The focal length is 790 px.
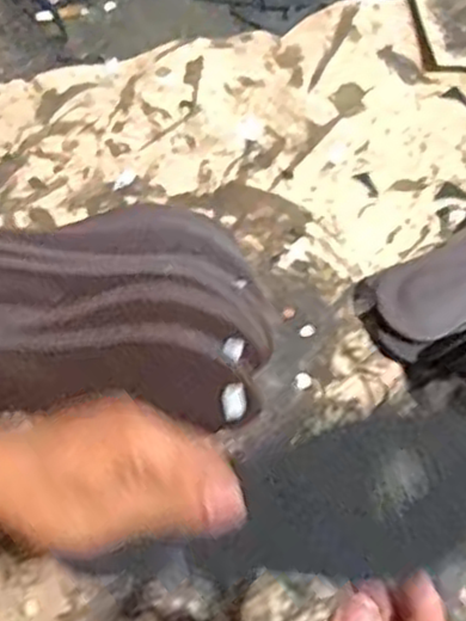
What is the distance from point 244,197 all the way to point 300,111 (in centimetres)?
10.5

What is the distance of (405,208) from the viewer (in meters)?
0.716

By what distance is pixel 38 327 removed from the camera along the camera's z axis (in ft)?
1.797

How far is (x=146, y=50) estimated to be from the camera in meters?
0.767

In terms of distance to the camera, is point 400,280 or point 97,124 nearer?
point 400,280

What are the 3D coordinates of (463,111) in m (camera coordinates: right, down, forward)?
(0.215, -0.188, 0.749)

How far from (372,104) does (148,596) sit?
46.9 cm

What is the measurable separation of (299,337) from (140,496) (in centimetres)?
29.5

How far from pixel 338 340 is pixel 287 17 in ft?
1.142

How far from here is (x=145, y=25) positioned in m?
0.780

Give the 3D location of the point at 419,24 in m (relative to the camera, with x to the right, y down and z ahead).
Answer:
(0.183, -0.281, 0.768)

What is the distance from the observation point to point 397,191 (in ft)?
2.365

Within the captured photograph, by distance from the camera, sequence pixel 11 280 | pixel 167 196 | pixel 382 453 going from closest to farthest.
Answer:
pixel 11 280, pixel 382 453, pixel 167 196

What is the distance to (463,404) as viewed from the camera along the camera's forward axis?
64.0 cm

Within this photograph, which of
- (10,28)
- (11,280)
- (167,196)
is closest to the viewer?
(11,280)

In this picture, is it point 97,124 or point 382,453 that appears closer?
point 382,453

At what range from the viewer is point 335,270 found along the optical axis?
2.260 feet

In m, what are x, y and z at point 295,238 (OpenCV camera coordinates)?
(0.054, -0.065, 0.699)

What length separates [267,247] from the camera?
2.272 ft

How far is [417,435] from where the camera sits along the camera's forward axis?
63.8 cm

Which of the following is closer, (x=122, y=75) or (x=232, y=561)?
(x=232, y=561)

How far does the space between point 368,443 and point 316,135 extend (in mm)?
283

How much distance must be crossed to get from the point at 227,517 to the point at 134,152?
0.419 metres
